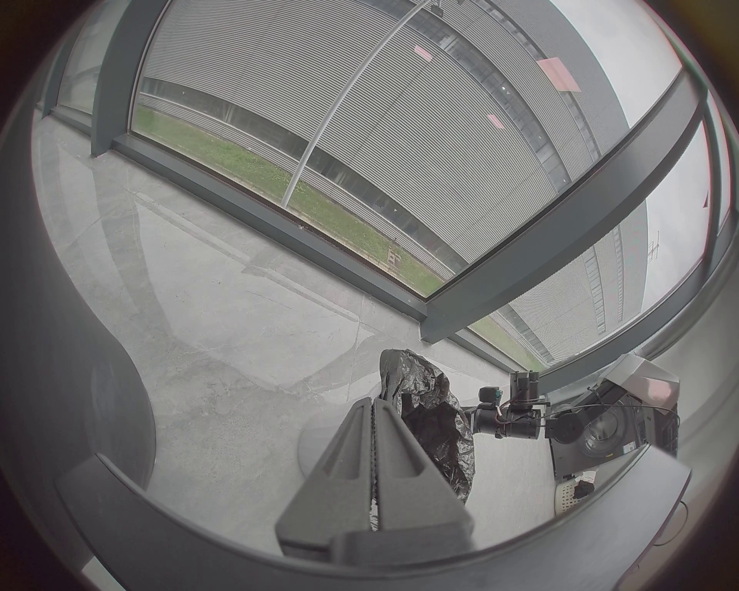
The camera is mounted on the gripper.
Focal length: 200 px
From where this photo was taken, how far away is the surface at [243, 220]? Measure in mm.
507
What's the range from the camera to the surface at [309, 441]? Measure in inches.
13.1
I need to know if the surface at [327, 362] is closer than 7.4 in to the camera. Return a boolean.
false
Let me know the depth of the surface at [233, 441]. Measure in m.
0.258
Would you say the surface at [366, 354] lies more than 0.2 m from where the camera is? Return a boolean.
true
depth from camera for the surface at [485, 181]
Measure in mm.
455
